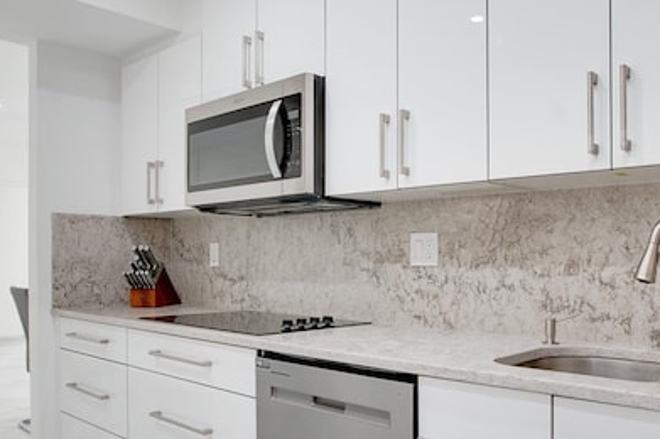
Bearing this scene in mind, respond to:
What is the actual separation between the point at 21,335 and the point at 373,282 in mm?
7705

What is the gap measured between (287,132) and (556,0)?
94cm

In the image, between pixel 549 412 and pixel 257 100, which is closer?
pixel 549 412

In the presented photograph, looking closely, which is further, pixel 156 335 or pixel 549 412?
pixel 156 335

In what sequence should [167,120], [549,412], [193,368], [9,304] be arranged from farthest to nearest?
[9,304] → [167,120] → [193,368] → [549,412]

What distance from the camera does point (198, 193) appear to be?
8.46 ft

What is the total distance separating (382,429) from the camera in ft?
5.14

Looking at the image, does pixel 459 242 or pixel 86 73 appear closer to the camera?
pixel 459 242

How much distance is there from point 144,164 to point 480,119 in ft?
5.89

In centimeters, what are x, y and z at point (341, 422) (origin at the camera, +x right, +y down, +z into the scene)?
(3, 55, 165)

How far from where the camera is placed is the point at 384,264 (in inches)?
95.0

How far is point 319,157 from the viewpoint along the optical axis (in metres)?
2.21

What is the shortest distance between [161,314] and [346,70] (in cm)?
131

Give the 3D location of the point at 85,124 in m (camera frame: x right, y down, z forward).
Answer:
(-1.23, -0.48, 3.08)

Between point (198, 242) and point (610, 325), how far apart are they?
2.02 metres

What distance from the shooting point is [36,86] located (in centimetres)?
292

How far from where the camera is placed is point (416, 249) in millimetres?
2321

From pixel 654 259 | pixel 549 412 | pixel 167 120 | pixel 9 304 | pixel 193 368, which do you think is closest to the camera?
pixel 549 412

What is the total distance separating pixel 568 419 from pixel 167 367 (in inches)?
56.5

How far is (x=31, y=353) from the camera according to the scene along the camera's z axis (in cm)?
290

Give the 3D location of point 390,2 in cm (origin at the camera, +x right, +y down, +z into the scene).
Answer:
(19, -68, 206)

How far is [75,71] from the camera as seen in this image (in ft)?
10.0

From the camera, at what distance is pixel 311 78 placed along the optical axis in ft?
7.21
